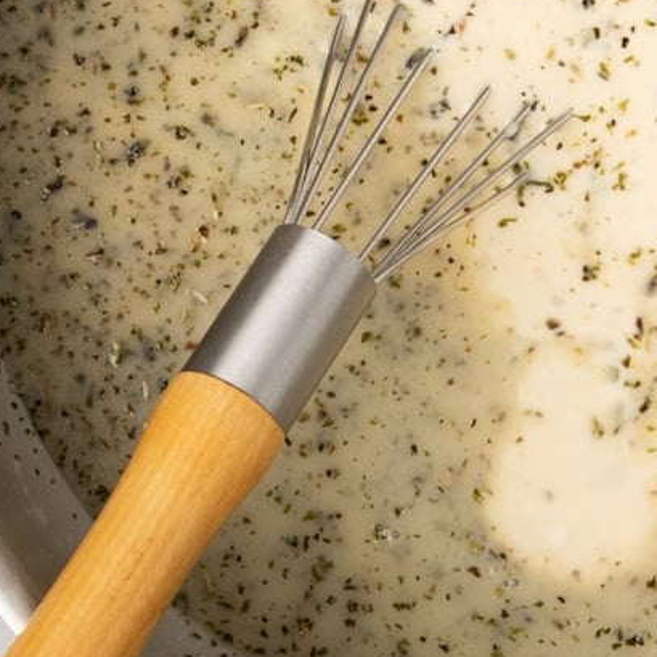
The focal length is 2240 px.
The Euclidean distance from point column 238, row 588 to the wire whisk at column 346, row 121 measures 10.6 cm.
Measured in 3D, the distance from point column 407, row 371 to point column 612, row 296 is 4.7 cm.
The camera is separated from the wire whisk at column 346, row 121 by 46.6 cm.
Point column 612, row 296 is at a depth of 48.1 cm.
From the lens, point column 571, row 138 is about 48.1 cm away.
Point column 238, row 588 sits 48.5 cm from the camera.
